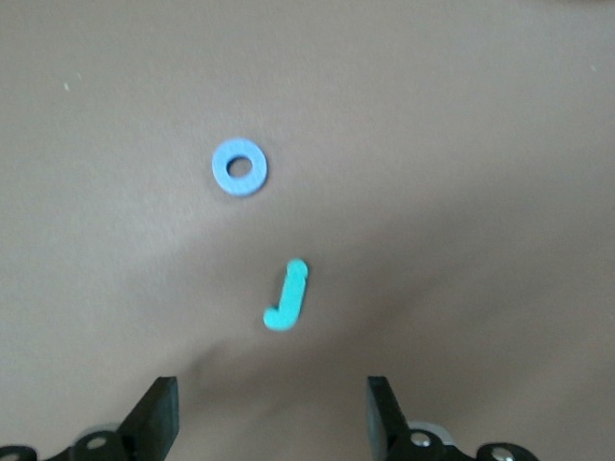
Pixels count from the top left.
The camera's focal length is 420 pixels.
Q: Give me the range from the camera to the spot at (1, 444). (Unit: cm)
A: 18.7cm
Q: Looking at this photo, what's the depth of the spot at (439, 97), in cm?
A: 20.5cm
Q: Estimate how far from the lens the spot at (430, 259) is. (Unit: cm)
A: 20.6cm
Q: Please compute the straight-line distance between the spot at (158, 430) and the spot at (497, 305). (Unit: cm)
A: 16.5cm
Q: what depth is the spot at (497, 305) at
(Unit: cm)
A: 21.0cm
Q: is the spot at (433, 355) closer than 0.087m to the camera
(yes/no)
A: no
